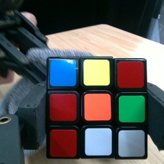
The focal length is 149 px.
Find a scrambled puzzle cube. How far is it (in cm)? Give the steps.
Location: (96, 108)
Edges: (46, 108), (147, 108)
Apparent size = 147 - 46 = 101 px
Real size ~ 5.7 cm
Distance from the camera = focal length * real size / apparent size = 149 * 5.7 / 101 = 8.4 cm
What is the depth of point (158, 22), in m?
1.790
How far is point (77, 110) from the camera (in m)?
0.083
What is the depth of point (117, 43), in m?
0.514
